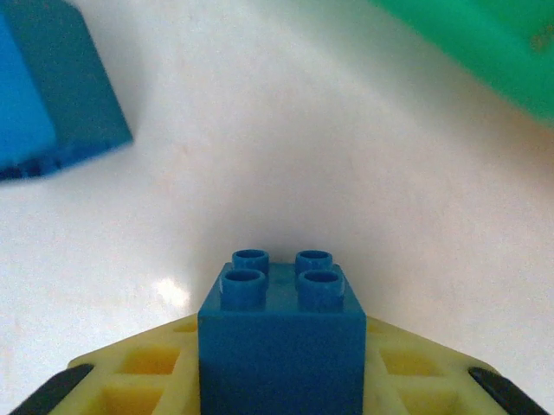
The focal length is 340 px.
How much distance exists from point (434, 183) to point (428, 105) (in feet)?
0.068

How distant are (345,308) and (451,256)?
1.76 inches

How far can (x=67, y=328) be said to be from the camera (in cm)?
10.7

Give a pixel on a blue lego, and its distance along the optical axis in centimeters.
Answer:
[279,338], 6.4 centimeters

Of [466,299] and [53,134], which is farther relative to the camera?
[466,299]

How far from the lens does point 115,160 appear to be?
0.315 ft

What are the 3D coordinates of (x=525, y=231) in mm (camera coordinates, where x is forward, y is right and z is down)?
(92, 68, 6)

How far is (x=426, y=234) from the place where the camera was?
0.094 meters

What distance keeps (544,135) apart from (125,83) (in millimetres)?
112

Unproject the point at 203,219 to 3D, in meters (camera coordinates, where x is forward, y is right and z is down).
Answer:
(0.097, -0.020, 0.003)

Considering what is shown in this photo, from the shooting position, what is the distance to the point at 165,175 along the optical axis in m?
0.096

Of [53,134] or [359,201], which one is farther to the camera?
[359,201]

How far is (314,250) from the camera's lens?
97mm

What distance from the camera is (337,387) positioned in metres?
0.065

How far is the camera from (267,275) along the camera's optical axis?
87mm

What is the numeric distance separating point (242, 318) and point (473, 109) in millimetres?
77

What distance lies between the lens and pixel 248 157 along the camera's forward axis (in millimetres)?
93
